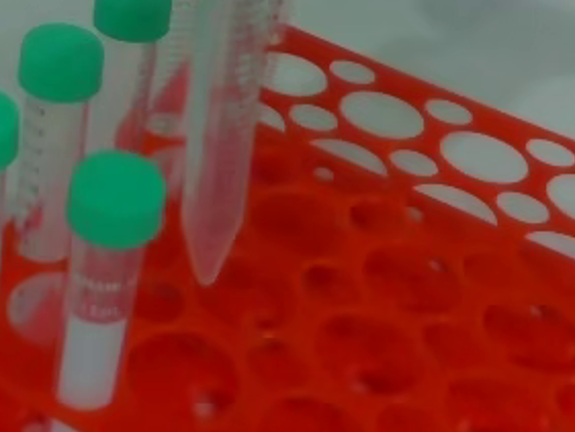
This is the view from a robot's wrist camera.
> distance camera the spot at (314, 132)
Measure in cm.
42.0
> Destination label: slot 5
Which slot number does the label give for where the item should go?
The label says it should go in slot 5.
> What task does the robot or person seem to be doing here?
Placing a tube in a rack
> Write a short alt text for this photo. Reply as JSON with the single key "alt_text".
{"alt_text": "Clear plastic tubes, some with green caps, at a red rack with round holes"}
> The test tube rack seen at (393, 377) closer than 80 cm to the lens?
Yes
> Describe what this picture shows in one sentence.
Several clear plastic tubes, some with green caps, are at a red rack full of round holes, and one tube with a pointed tip is near the middle.
